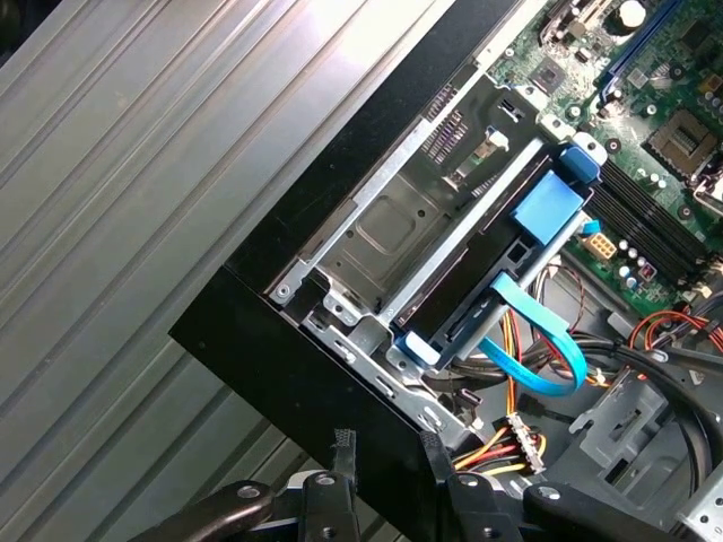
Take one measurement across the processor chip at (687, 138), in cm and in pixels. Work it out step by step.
Actual size ≈ 4.1 cm
Endpoints: (664, 162), (702, 124)
Apparent size = √((702 − 664)² + (162 − 124)²) = 54 px
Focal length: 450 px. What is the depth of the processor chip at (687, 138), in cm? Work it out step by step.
Depth = focal length × actual size / apparent size = 450 × 4.1 / 54 = 34.2 cm
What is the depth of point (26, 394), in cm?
34.6
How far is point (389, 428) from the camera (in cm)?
17.4
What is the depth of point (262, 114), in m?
0.348
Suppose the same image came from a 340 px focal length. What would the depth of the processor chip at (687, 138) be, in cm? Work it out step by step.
Depth = focal length × actual size / apparent size = 340 × 4.1 / 54 = 25.8 cm
